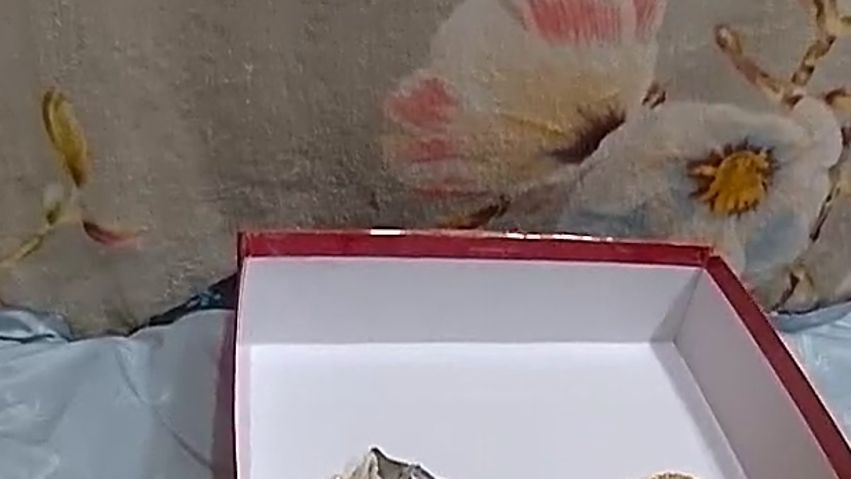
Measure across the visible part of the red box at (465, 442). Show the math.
Real size ≈ 35.2 cm
Endpoints: (235, 451), (837, 429)
Apparent size = √((837 - 235)² + (451 - 429)²) = 602 px
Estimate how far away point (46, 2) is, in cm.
43.4
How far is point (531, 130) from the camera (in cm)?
56.3
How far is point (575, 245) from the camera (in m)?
0.57
